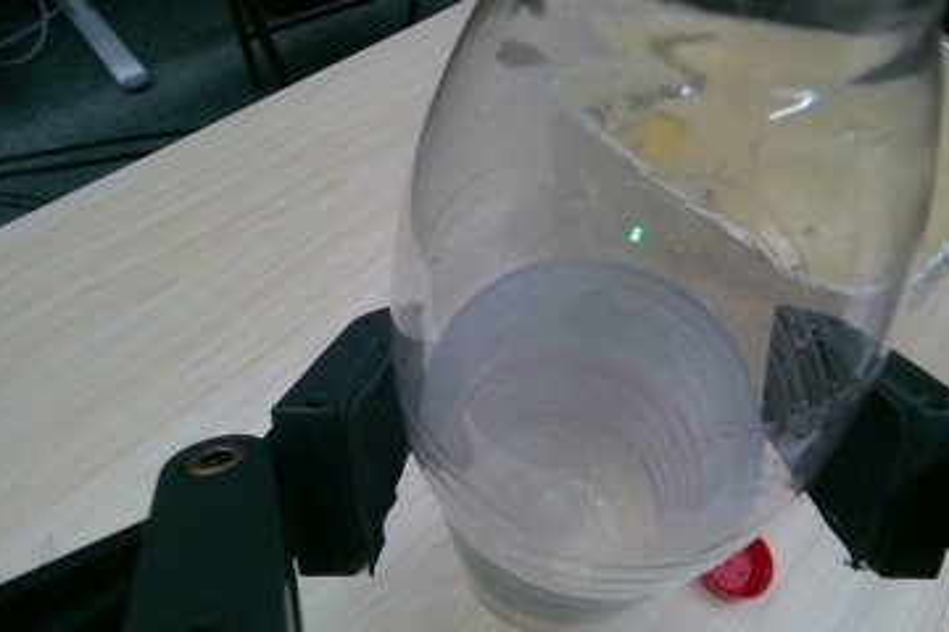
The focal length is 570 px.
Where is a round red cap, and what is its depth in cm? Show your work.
Location: (739, 578)
Edges: (718, 594), (770, 558)
Apparent size = √((770 - 718)² + (594 - 558)²) = 63 px
Actual size ≈ 2.9 cm
Distance from the camera = focal length · actual size / apparent size = 570 · 2.9 / 63 = 26.2 cm
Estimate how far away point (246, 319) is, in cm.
32.6
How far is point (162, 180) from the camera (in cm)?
38.5
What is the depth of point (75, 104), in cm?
136.8
